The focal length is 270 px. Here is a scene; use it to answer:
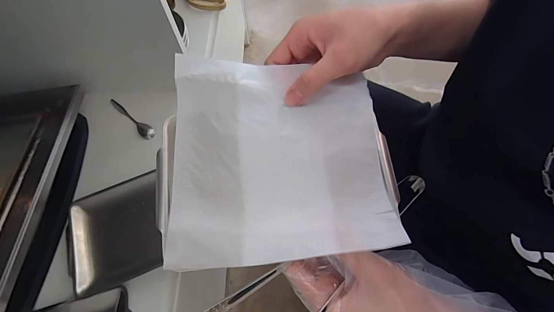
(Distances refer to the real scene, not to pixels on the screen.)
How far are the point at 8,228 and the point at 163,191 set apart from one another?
0.843ft

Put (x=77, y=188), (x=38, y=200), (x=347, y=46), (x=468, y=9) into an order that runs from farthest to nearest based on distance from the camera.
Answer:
(x=77, y=188) > (x=38, y=200) > (x=468, y=9) > (x=347, y=46)

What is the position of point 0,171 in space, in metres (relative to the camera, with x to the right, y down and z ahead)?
(-0.574, 0.031, 0.569)

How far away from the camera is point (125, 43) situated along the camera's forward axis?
0.45 meters

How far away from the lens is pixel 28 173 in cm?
36.7

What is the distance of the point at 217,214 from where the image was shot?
0.24 metres

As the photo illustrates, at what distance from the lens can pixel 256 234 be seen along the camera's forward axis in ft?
0.77

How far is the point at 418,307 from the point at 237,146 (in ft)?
0.67

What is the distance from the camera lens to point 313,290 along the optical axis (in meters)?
0.24

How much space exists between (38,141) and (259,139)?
349mm

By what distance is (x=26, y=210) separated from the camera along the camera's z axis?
1.152 ft

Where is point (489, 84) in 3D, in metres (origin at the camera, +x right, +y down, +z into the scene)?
(0.274, -0.092, 0.353)

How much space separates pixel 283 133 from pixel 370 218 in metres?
0.11

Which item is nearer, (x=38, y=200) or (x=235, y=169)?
(x=235, y=169)

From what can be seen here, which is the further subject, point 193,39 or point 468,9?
point 193,39

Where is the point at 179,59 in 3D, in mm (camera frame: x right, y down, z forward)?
(-91, -90, 257)

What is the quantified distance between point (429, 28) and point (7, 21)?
55.9 centimetres

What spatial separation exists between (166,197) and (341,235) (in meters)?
0.15

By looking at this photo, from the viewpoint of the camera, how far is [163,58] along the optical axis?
0.49m

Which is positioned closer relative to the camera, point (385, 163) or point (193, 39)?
point (385, 163)

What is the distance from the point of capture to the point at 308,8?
1.16 metres

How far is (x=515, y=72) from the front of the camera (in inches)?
13.23

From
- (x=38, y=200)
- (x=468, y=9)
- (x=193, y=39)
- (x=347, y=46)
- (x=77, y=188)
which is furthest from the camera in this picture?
(x=193, y=39)
